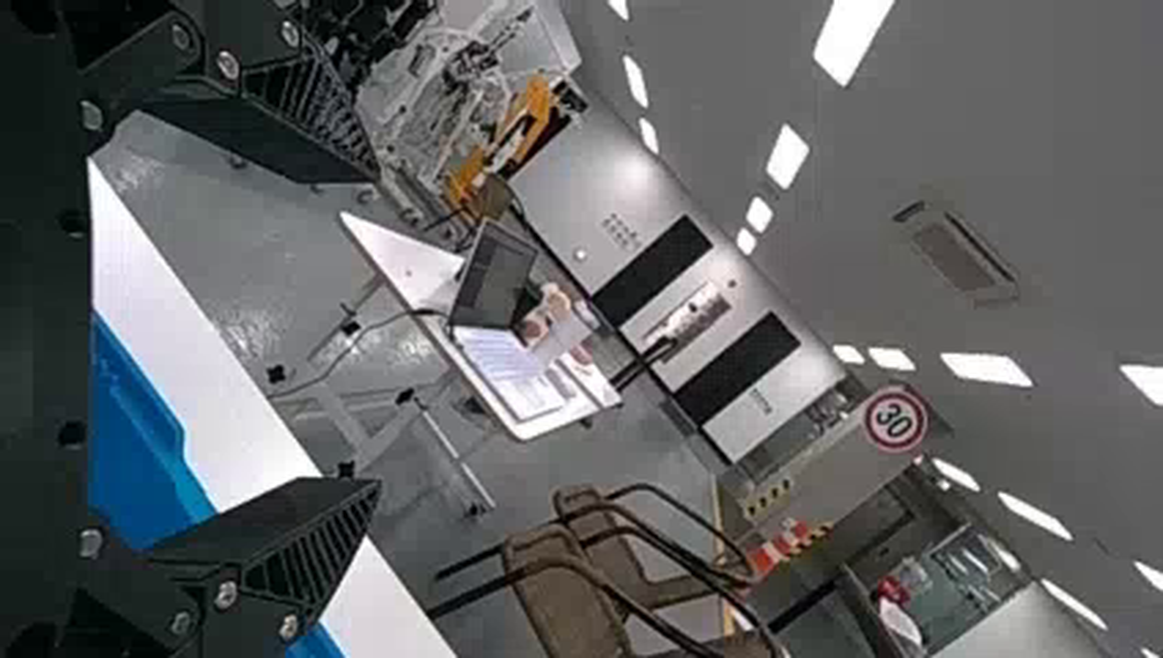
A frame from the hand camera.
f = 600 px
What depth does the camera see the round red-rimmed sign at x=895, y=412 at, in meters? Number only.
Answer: 4.479
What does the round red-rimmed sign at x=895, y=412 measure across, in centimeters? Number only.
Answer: 44.8
